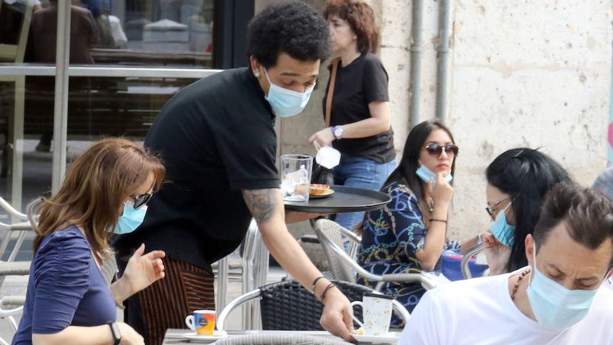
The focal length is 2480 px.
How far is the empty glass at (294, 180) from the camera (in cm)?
1071.1
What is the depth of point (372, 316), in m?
8.09
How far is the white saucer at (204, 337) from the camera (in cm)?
775.8
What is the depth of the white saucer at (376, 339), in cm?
794.9
